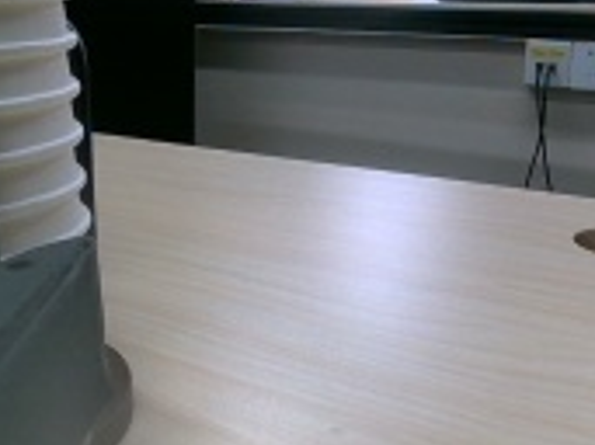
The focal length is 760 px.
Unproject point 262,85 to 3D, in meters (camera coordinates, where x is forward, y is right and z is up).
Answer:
(1.785, -0.079, 0.323)

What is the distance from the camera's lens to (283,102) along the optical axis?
176.5 cm

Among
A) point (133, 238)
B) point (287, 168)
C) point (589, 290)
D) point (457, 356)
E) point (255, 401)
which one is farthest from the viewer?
point (287, 168)

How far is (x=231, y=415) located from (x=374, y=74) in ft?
4.727

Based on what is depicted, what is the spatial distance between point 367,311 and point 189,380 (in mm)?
90

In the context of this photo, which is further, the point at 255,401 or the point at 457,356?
the point at 457,356

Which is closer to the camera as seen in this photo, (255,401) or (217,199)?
(255,401)

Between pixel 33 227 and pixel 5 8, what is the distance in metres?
0.057

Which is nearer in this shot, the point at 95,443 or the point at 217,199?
the point at 95,443

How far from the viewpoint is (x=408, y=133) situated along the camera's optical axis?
5.309ft

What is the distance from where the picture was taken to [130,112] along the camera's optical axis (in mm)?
1453

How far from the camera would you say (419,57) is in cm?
156.0

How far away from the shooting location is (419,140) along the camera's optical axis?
1610 millimetres

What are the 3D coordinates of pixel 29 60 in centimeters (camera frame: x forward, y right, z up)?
(19.8, -6.9, 4.2)

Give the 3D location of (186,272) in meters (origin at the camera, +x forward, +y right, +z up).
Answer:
(0.376, -0.054, -0.025)

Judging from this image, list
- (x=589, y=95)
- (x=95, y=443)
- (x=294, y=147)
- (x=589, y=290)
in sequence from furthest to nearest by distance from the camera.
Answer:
1. (x=294, y=147)
2. (x=589, y=95)
3. (x=589, y=290)
4. (x=95, y=443)

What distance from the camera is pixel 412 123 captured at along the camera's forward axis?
5.278 feet

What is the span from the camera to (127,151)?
2.113 feet

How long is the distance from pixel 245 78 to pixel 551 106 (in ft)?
2.374

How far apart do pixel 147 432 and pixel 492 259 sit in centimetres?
21.6

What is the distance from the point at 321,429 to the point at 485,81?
1355mm

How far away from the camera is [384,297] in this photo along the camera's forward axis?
0.342m

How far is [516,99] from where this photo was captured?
1.471m
